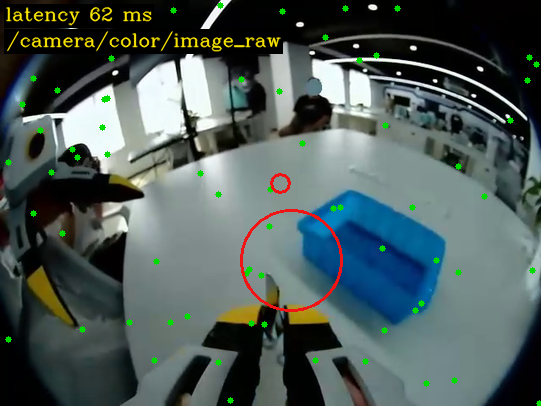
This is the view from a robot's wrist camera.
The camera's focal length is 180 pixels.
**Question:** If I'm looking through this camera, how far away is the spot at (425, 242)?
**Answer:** about 6.7 inches

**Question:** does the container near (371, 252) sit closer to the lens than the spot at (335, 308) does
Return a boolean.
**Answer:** false

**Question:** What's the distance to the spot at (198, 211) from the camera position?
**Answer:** about 13.5 inches

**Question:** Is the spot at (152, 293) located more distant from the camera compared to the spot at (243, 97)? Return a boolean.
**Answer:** false

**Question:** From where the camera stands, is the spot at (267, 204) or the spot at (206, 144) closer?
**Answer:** the spot at (267, 204)

